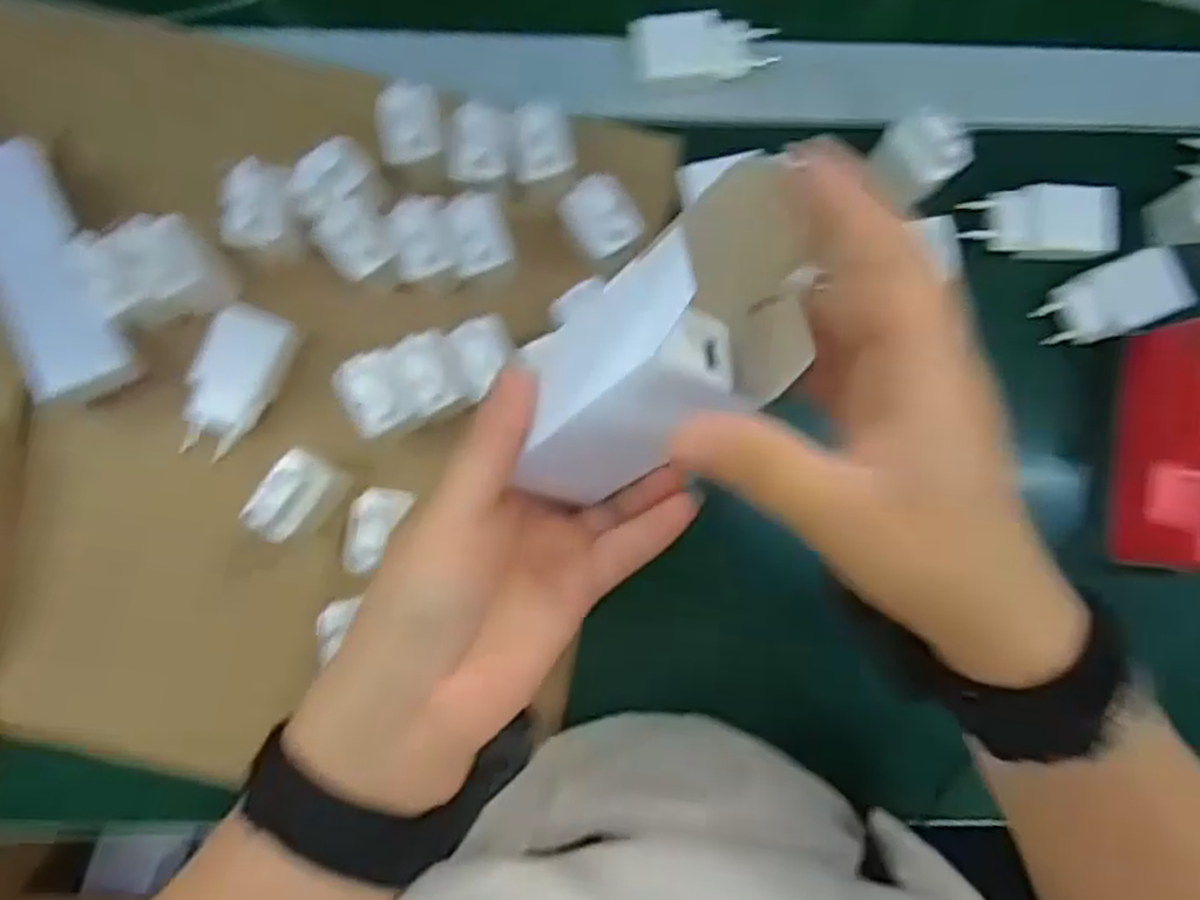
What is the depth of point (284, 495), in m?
0.406
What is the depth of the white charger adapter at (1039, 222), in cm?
49.9
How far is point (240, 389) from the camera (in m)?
0.450
